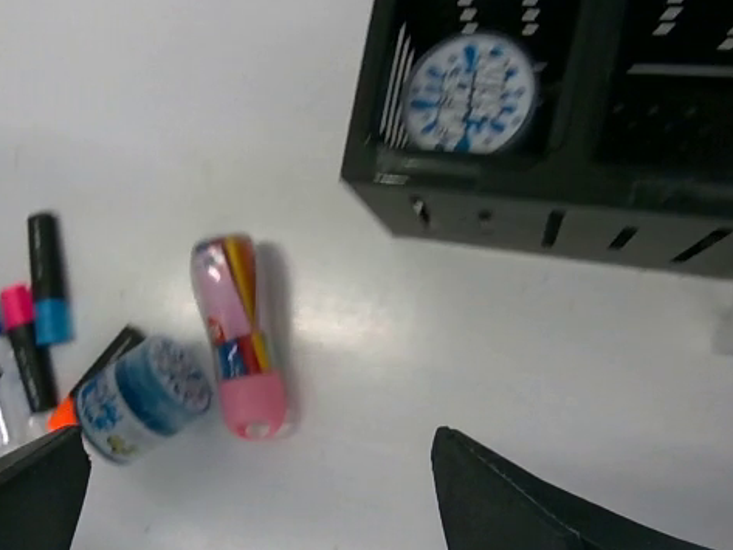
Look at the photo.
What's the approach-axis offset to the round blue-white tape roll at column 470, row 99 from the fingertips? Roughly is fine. 8 inches
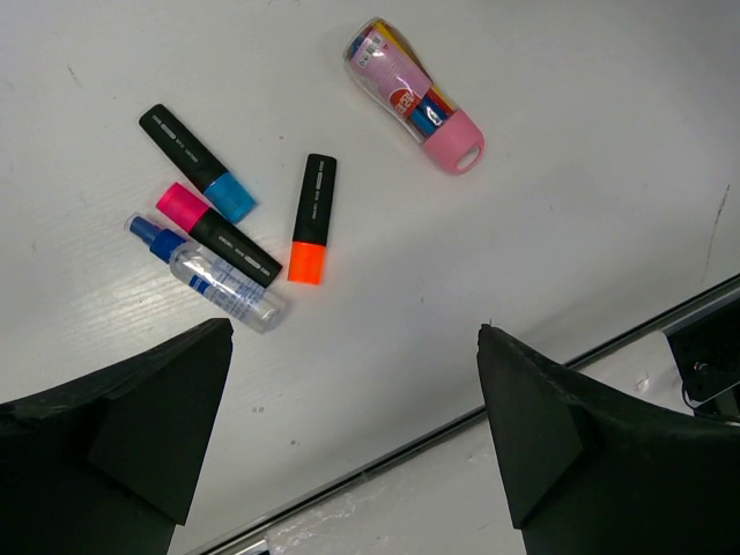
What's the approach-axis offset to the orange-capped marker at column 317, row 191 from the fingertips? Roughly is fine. 8 inches
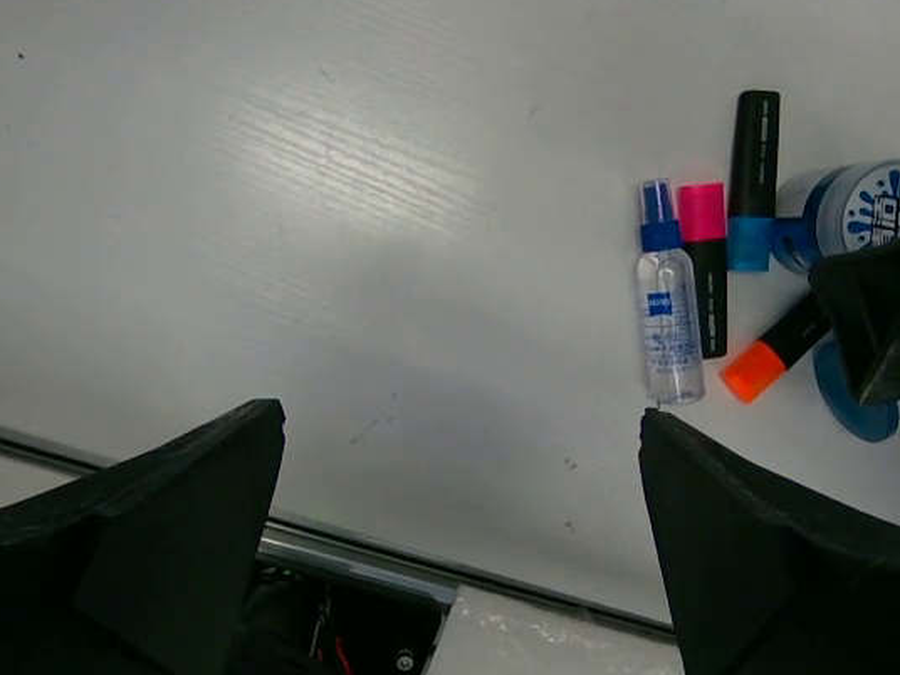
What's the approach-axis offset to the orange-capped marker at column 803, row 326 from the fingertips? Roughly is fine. 7 inches
